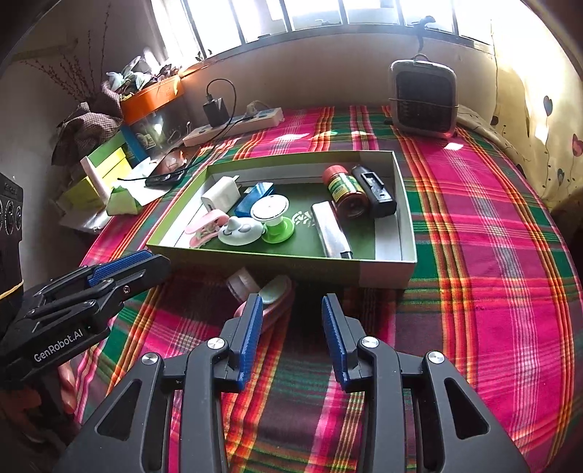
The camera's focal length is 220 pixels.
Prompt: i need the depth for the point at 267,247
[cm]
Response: Maybe 20.7 centimeters.

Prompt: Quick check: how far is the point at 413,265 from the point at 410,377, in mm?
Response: My estimate is 81 millimeters.

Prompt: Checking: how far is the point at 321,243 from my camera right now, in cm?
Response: Roughly 18.8 centimeters.

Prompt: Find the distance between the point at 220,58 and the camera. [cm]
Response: It's about 46.3 centimeters away.

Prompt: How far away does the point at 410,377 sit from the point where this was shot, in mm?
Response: The camera is 63 millimeters from the point at 410,377.

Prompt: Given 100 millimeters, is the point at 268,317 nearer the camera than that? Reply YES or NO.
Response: NO.

